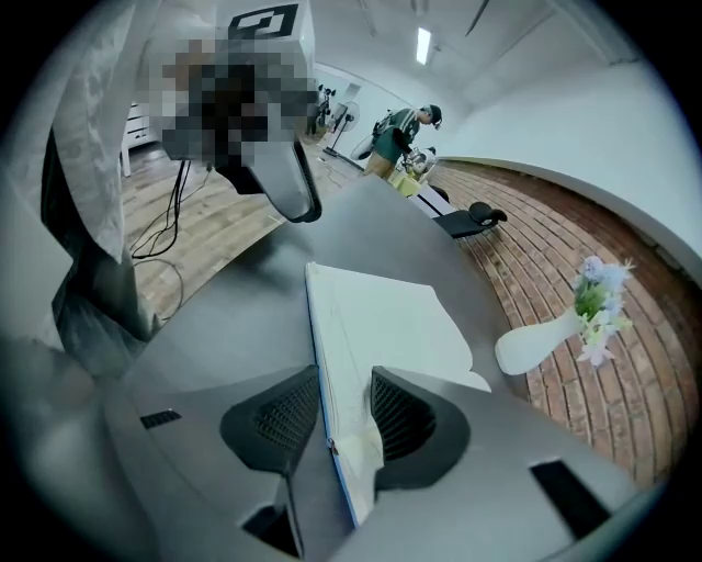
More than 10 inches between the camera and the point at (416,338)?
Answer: Nope
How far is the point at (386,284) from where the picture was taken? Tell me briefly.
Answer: The point at (386,284) sits about 8.5 inches away.
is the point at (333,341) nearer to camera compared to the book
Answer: Yep
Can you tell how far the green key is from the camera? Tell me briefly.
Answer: I don't see a green key.
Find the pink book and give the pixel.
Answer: I can't tell, because I don't see any pink book.
